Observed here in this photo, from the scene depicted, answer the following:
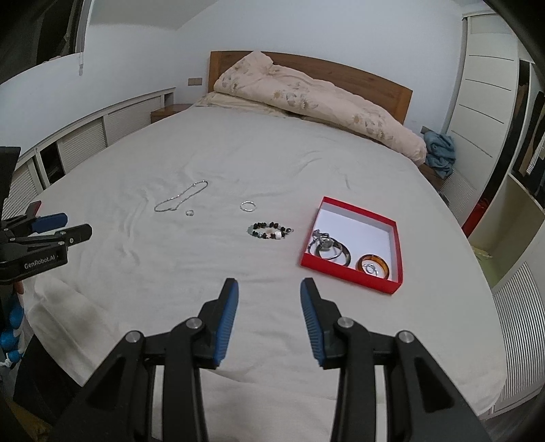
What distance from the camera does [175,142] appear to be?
0.772 metres

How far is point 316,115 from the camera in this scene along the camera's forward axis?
1232mm

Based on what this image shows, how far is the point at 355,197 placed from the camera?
0.601 m

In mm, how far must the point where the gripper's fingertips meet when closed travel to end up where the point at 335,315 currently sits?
53

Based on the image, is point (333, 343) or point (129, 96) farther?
point (129, 96)

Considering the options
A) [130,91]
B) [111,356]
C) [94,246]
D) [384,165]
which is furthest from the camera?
[130,91]

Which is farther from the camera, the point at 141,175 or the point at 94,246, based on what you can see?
the point at 141,175

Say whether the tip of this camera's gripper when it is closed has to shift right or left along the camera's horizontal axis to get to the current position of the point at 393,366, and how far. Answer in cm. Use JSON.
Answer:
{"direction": "right", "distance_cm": 4.8}

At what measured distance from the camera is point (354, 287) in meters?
0.357

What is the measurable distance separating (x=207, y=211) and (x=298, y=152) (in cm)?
49.6

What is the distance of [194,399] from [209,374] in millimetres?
239

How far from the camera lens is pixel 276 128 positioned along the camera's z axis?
40.64 inches

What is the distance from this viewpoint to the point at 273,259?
15.24 inches

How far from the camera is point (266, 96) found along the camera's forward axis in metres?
1.245

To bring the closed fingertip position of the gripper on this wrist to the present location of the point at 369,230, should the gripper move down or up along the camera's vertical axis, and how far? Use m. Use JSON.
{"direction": "up", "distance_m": 0.031}

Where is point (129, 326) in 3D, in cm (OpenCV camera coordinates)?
(-21.7, 15.2, 24.5)

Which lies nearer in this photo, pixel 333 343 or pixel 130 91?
pixel 333 343

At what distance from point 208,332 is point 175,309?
0.258 m

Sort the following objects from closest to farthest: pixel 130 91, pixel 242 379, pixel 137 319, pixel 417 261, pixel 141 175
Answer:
pixel 242 379
pixel 137 319
pixel 417 261
pixel 141 175
pixel 130 91

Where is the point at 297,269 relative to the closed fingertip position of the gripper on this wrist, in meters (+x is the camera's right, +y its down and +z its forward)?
(0.050, 0.039, 0.247)

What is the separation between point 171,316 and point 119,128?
1.764m

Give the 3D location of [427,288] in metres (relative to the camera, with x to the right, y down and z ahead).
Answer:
(0.366, 0.138, 0.366)

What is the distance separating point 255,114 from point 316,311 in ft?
4.634

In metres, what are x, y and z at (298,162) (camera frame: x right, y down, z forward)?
(0.105, -0.238, 0.725)

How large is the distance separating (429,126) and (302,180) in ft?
5.892

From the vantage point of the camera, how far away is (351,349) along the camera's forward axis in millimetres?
62

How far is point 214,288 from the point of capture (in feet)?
1.071
